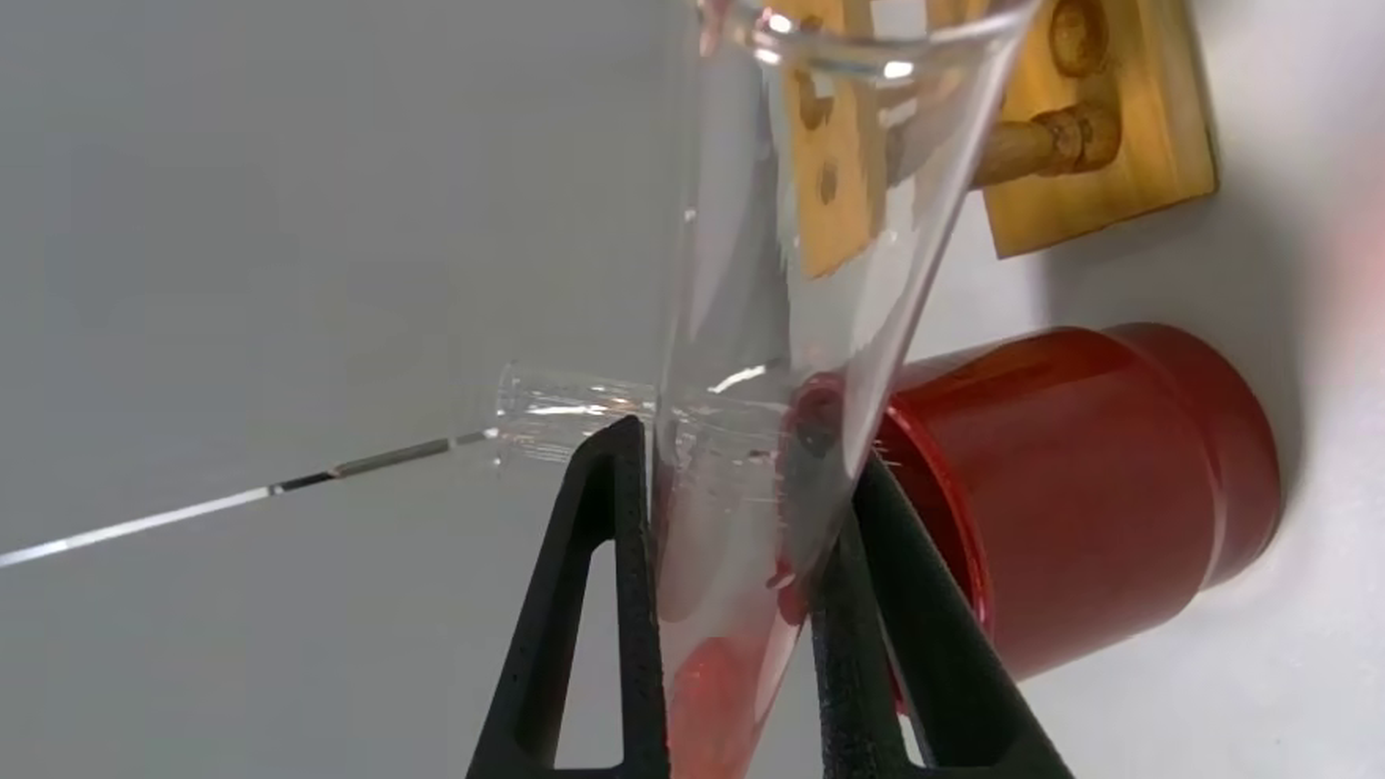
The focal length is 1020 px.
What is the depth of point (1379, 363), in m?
0.205
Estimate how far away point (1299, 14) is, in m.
0.201
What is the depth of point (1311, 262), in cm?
21.2
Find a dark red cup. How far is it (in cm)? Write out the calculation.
Pixel: (1072, 440)
Edges: (1016, 340), (1178, 611)
Apparent span = √((1178 - 1016)² + (611 - 340)²) = 316 px
Real span ≈ 7.1 cm
Depth = focal length · real span / apparent span = 1020 · 7.1 / 316 = 22.9 cm
